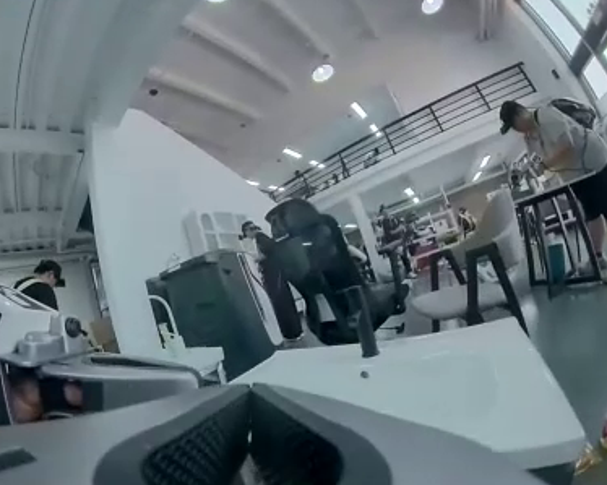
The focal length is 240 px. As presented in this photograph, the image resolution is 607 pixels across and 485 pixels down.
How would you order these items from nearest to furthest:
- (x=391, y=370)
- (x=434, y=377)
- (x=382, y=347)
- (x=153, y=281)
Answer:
(x=434, y=377), (x=391, y=370), (x=382, y=347), (x=153, y=281)

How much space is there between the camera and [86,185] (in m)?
2.070

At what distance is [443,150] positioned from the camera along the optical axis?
5206mm

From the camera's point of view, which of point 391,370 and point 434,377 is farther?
point 391,370

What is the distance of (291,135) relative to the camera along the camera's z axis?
7.218 m

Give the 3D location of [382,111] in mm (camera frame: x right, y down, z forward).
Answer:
(2400, -3875, 6959)

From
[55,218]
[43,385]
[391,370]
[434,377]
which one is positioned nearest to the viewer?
[43,385]

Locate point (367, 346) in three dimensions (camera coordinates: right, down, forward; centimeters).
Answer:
(16.6, 25.4, 58.2)

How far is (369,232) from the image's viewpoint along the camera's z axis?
248.81 inches

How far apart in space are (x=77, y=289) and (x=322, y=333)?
4.608 meters

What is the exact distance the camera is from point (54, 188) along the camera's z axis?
209.3cm

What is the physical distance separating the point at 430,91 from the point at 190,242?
21.058ft

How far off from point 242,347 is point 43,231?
4.065m

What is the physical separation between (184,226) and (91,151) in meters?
1.625

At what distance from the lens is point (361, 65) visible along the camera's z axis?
19.442 feet

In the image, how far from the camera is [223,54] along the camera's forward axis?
467.0 cm

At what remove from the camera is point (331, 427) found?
71mm

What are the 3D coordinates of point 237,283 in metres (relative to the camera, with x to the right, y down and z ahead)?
(-0.441, 0.273, 1.597)

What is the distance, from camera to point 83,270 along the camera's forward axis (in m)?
3.438

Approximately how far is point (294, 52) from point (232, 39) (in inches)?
62.60

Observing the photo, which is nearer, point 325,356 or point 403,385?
point 403,385

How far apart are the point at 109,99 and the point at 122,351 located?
6.020 feet

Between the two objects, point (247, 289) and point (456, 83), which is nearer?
point (247, 289)
